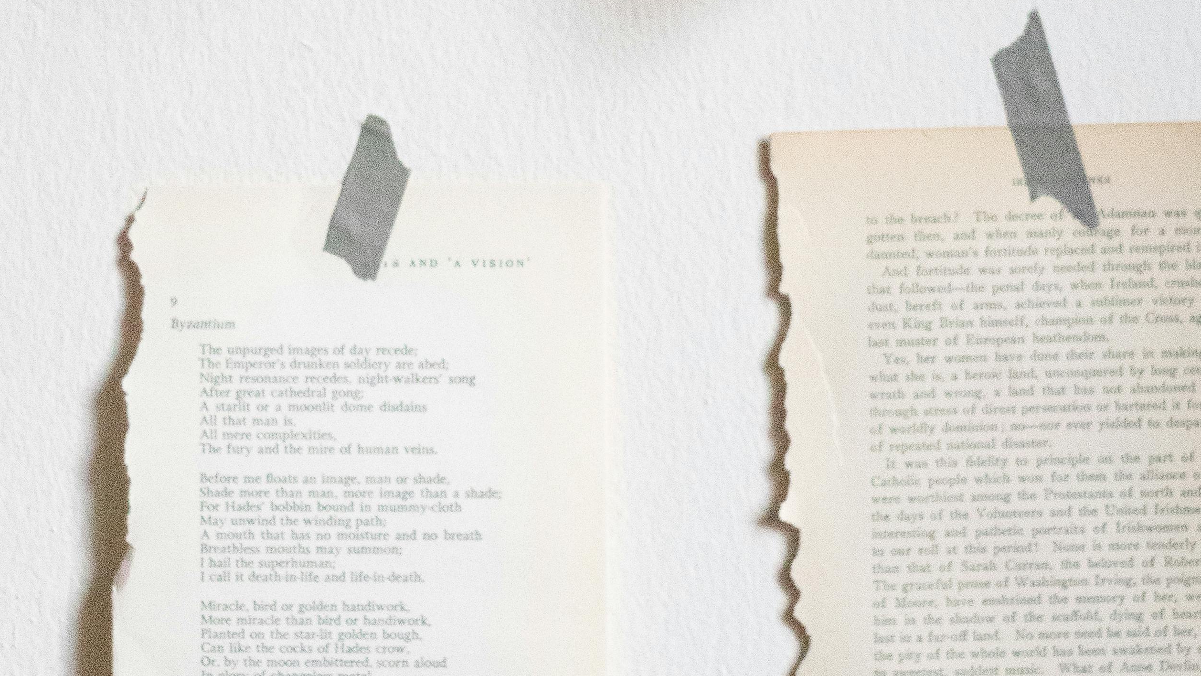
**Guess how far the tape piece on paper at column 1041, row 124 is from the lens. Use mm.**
It's 590 millimeters away.

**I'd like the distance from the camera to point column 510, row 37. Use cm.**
59 centimeters, roughly.

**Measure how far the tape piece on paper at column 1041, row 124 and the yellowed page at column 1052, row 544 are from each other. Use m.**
approx 0.10 meters

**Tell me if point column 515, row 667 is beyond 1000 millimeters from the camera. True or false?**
false

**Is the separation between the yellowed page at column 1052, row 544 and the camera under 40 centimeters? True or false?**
false

